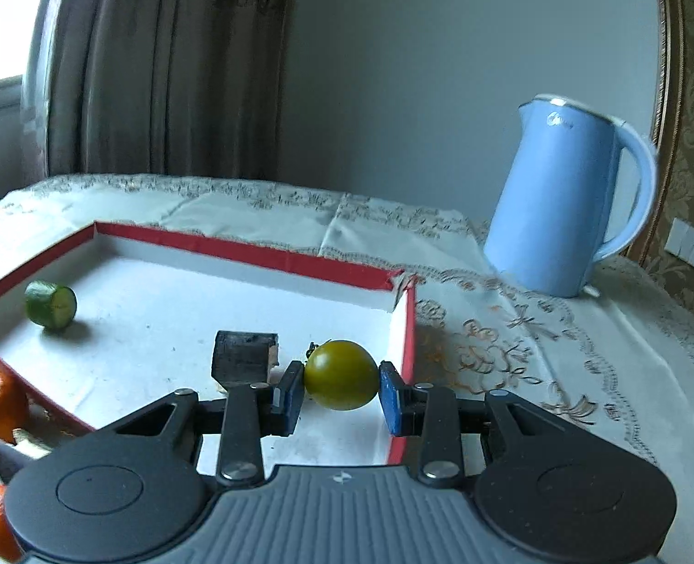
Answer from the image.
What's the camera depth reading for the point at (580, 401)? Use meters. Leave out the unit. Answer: 0.211
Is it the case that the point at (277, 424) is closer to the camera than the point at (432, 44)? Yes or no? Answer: Yes.
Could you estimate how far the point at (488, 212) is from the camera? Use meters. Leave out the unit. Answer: 1.047
